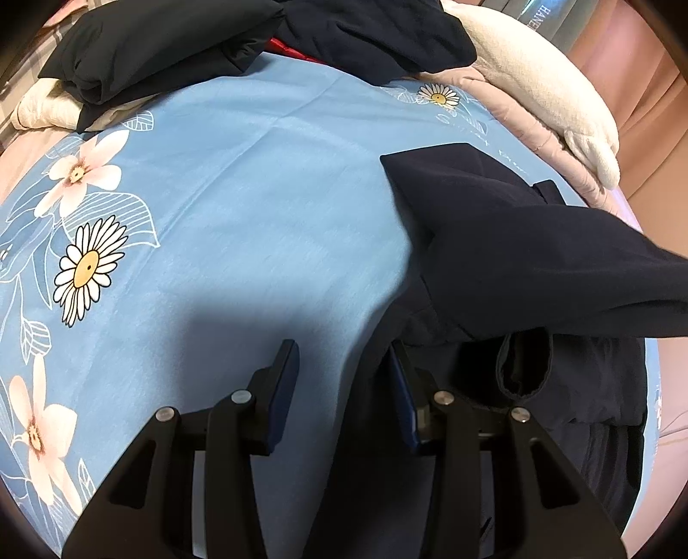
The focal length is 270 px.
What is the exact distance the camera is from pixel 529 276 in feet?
0.329

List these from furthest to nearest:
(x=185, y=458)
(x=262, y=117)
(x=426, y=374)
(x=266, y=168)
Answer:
(x=262, y=117)
(x=266, y=168)
(x=426, y=374)
(x=185, y=458)

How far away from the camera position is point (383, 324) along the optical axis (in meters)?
0.118

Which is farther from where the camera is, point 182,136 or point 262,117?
point 262,117

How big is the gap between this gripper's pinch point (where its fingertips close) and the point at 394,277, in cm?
5.2

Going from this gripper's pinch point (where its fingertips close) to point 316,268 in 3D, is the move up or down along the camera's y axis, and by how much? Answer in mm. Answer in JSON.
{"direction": "up", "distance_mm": 42}

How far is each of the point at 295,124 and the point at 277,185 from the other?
0.082 m

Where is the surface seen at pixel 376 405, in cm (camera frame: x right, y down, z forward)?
(1.4, 5.4, 10.6)

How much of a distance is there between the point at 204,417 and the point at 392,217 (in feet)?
0.522

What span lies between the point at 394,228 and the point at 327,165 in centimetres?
7.0

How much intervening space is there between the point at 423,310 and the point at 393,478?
7.9 cm

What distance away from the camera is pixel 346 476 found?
9.1 centimetres

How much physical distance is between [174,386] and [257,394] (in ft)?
0.173

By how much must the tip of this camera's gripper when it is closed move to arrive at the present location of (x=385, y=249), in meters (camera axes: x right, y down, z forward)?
(0.025, -0.054, 0.030)

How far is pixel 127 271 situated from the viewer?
0.108m

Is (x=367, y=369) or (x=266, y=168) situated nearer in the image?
(x=367, y=369)

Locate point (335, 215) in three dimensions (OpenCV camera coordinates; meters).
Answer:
(-0.006, -0.041, 0.162)

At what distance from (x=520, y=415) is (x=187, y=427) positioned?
10.4cm

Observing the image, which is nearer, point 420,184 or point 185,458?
point 185,458

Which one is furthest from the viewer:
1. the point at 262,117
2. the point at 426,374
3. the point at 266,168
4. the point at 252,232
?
the point at 262,117

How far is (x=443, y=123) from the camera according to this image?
0.952 feet

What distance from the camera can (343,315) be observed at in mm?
133

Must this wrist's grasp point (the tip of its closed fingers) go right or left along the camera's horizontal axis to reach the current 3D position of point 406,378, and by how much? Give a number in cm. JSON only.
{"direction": "right", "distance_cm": 2.2}

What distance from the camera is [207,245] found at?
12.9 centimetres

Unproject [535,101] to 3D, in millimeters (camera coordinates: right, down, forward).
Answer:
(375, -353, 323)

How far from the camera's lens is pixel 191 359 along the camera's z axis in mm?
102

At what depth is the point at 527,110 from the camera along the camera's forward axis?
1.170 ft
